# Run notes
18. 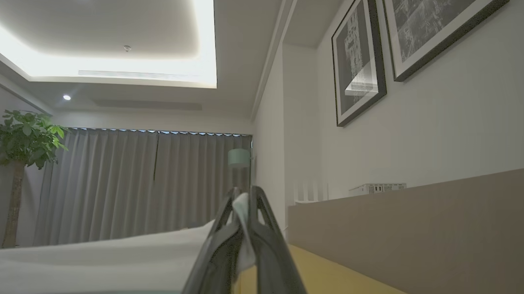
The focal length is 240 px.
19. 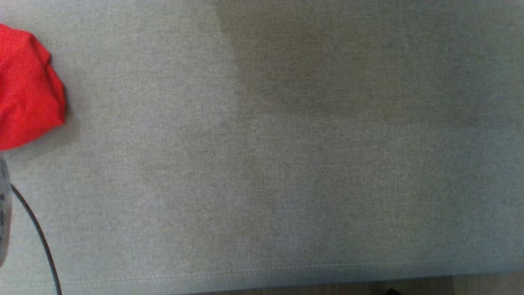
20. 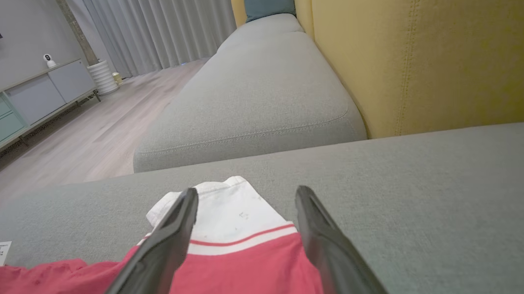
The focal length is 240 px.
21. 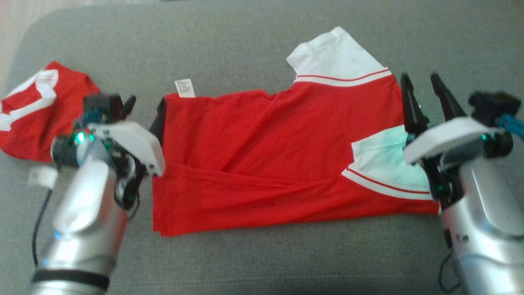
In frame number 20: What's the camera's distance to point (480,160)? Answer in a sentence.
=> The camera is separated from point (480,160) by 0.3 m.
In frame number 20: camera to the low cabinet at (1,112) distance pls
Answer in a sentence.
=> The low cabinet at (1,112) sits 1.7 m from the camera.
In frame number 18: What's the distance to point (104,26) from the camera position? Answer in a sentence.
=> The estimated depth of point (104,26) from the camera is 2.2 m.
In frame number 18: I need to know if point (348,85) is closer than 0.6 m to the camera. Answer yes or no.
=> no
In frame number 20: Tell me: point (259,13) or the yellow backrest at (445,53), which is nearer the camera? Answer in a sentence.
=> Depth-wise, of point (259,13) and the yellow backrest at (445,53), the nearer is the yellow backrest at (445,53).
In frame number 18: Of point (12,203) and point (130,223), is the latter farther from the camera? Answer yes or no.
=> yes
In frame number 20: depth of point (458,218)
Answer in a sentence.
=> Point (458,218) sits 0.2 m from the camera.
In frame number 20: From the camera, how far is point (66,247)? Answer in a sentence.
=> The range from the camera to point (66,247) is 0.3 m.
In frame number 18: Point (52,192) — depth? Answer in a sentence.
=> In camera coordinates, point (52,192) has a depth of 3.1 m.
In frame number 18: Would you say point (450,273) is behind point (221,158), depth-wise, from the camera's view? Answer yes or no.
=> no
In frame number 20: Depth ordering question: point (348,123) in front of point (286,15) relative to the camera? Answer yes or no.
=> yes
